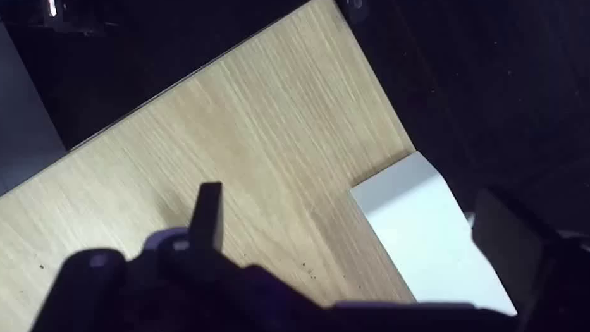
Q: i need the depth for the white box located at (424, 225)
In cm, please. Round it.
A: About 42 centimeters.
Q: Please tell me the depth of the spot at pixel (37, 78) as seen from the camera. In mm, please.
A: About 1127 millimeters.
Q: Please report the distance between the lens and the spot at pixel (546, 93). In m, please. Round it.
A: About 1.25 meters.
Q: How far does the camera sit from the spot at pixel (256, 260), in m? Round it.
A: About 0.48 meters.
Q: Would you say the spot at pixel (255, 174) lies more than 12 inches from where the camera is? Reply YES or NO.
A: YES.
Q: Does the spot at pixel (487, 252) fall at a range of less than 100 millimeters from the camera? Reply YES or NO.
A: NO.
